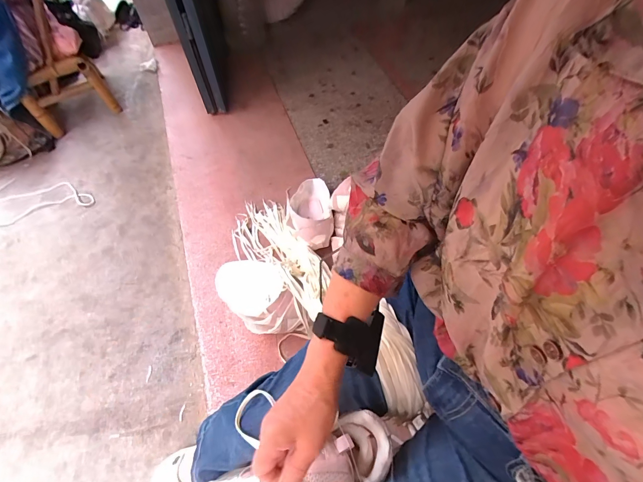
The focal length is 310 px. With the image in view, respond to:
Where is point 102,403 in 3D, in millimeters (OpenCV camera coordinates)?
(-579, 430, 812)

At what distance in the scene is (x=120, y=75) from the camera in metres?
1.542

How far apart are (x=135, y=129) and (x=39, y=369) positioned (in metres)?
0.998

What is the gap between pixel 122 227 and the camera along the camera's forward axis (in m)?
1.089

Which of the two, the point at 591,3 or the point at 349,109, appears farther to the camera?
the point at 349,109

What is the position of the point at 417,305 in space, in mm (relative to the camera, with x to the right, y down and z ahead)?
(123, 83, 396)

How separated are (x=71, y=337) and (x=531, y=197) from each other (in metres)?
1.169

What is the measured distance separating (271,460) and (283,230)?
0.798 metres

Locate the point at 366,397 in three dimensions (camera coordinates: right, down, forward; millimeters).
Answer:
(59, 207, 408)

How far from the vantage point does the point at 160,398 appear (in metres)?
0.817

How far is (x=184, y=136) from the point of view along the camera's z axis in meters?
1.283

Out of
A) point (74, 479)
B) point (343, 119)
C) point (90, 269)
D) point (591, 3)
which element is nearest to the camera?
point (591, 3)

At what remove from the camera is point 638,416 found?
0.482 ft

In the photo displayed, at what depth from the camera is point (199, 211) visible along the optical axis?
3.605ft

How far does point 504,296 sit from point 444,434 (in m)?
0.291

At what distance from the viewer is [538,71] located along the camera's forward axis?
169mm

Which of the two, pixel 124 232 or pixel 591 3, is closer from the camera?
pixel 591 3

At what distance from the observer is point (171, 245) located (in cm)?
105.2

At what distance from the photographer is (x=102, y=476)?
72.5 centimetres

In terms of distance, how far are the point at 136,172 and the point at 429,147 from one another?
129.5 centimetres

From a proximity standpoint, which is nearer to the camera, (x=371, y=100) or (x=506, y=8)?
(x=506, y=8)

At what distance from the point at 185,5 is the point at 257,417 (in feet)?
3.725

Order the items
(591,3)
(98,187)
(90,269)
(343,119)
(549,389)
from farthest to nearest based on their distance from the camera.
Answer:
1. (343,119)
2. (98,187)
3. (90,269)
4. (549,389)
5. (591,3)
